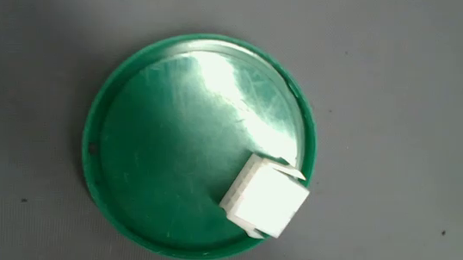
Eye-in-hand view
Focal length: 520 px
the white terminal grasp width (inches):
1.1
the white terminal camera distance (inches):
7.8
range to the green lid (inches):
7.7
